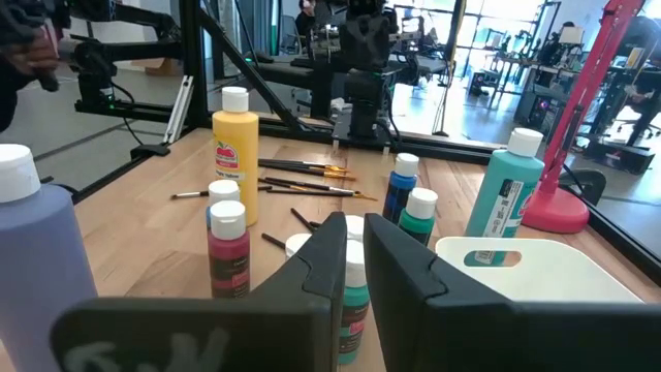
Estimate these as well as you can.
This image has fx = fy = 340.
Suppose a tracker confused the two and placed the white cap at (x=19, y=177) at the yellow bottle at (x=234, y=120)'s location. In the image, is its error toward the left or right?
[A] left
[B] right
[B]
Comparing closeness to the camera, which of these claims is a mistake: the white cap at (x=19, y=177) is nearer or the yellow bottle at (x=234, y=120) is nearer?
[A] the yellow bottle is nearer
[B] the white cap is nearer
[A]
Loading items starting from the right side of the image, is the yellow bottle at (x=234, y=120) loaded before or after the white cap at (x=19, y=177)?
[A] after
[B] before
[B]
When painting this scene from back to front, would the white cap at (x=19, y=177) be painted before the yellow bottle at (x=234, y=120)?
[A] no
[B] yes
[A]
